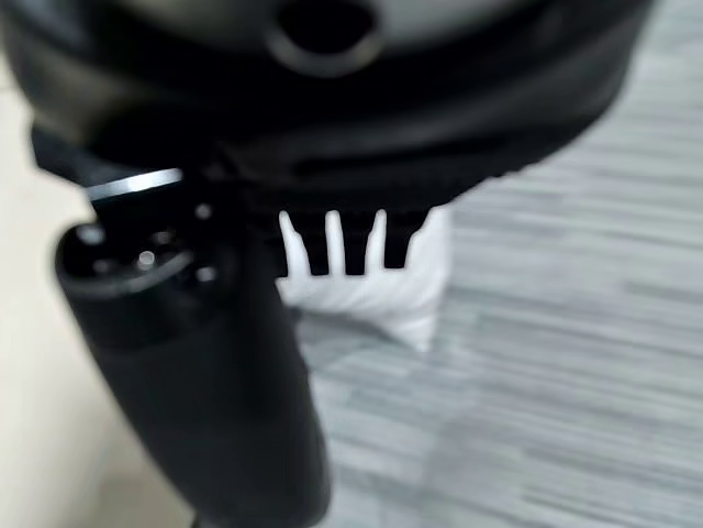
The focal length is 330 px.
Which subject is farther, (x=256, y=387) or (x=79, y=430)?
(x=79, y=430)

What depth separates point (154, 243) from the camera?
0.202 feet

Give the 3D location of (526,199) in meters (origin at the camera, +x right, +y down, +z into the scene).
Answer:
(0.415, -0.175, 0.774)

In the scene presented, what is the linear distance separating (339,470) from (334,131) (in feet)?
2.036

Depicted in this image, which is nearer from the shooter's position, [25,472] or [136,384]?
[136,384]

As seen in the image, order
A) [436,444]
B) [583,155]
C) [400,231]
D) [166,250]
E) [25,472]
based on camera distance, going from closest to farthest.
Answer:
1. [166,250]
2. [400,231]
3. [25,472]
4. [436,444]
5. [583,155]

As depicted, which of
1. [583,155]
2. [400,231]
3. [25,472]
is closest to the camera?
[400,231]

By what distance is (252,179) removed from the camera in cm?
5.9

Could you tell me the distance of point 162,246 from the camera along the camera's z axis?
0.061 metres

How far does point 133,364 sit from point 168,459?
0.090ft

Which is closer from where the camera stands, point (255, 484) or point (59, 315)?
point (255, 484)

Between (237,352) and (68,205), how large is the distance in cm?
40.2

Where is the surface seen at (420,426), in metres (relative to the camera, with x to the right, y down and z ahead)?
(0.122, 0.265, 0.575)

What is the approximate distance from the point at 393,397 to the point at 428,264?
9.91 inches

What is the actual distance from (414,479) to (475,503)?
3.77 inches

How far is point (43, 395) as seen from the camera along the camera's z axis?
0.878 ft

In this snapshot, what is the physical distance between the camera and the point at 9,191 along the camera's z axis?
14.71 inches

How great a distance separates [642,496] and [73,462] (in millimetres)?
724

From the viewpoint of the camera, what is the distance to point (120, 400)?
6.8 centimetres

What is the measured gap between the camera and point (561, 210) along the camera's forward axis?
74.9 centimetres

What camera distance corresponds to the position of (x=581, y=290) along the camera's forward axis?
653mm

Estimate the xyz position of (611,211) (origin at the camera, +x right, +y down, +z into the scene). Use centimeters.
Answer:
(58.0, -13.8, 73.1)

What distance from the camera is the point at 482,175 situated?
0.208ft
